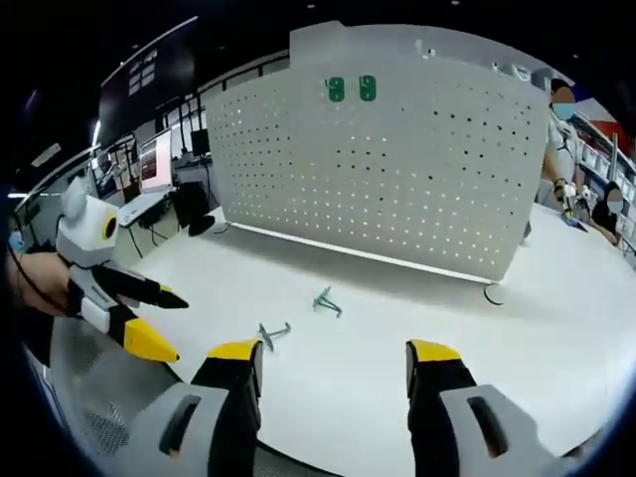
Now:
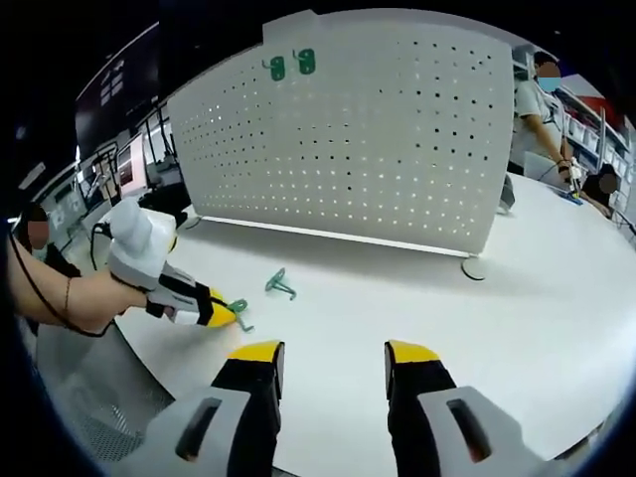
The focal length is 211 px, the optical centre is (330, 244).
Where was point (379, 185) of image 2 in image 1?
[407, 212]
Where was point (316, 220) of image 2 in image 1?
[345, 238]
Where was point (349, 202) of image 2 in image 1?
[378, 224]
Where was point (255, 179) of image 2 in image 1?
[289, 193]
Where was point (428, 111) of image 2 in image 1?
[461, 148]
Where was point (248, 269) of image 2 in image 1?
[279, 281]
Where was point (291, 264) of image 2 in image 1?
[322, 279]
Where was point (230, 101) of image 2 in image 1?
[271, 113]
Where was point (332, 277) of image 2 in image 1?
[361, 294]
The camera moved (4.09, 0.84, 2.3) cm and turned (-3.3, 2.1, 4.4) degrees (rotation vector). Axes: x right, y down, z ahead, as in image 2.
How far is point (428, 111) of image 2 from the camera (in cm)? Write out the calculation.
In image 1: (461, 148)
Lens distortion: too large to triangulate
Estimated depth: about 21.6 cm
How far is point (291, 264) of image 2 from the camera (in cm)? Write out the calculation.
In image 1: (322, 279)
Lens distortion: small
With the camera's turn undone = (322, 279) rotated by (3.3, -2.1, -4.4) degrees = (317, 267)
Parallax in x = 317 - 291 = 26 px
Pixels from centre = 317 - 330 = -13 px
Depth = (focal length * move right - pixels from centre * move ahead) / parallax = (211 * 4.09 - (-13) * 2.3) / 26 = (862.99 - (-29.9)) / 26 = 892.89 / 26 = 34.3 cm
